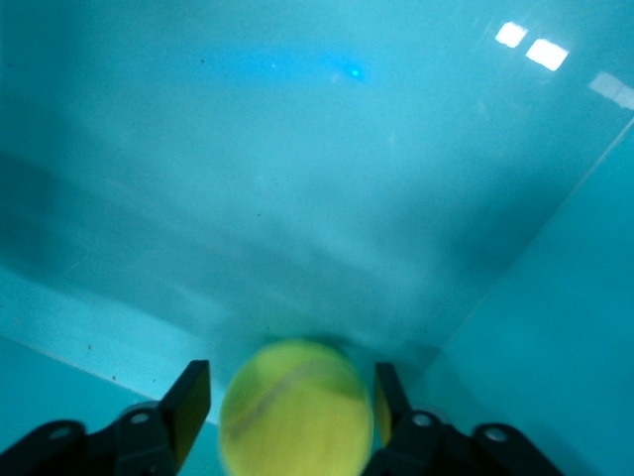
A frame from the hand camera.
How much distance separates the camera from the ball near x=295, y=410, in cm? About 15.9 cm.
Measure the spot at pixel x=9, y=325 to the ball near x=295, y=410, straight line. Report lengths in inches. About 6.6 in.
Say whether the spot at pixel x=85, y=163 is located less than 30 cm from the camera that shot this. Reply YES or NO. YES.
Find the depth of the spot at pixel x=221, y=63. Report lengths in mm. About 138 mm.
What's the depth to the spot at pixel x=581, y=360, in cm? About 11.4 cm.
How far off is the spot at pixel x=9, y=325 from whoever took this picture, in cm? About 20.8 cm.
